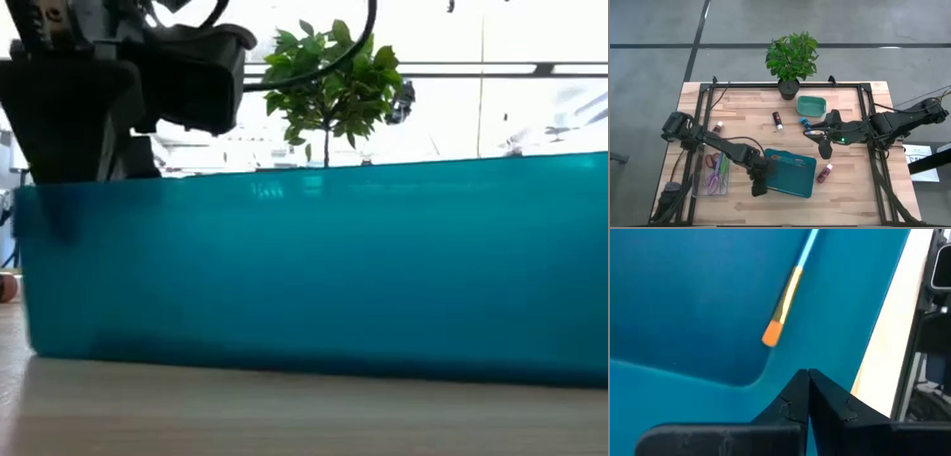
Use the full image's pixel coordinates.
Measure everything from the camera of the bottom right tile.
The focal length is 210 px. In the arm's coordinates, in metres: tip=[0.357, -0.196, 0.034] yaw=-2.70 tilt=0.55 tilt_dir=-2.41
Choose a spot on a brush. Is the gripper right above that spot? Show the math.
Brush: pixel (784, 298)
Going straight down, the gripper lands at: (773, 358)
Error right in the picture ≈ 0.010 m
Error up in the picture ≈ 0.040 m
Picture right, in the arm's axes = (cos(yaw), sin(yaw)) = (cos(-2.70), sin(-2.70)) = (-0.904, -0.427)
Picture up, in the arm's axes = (-sin(yaw), cos(yaw)) = (0.427, -0.904)
Move = error right * picture right + error up * picture up = 0.010 * (-0.904, -0.427) + 0.040 * (0.427, -0.904) = (0.008, -0.040) m
Goal = tip + move = (0.357, -0.196) + (0.008, -0.040) = (0.365, -0.236) m
Length of the move = sqrt(0.008^2 + (-0.040)^2) = 0.041 m
Lined up (within 0.02 m)? 0.041 >= 0.02, so no
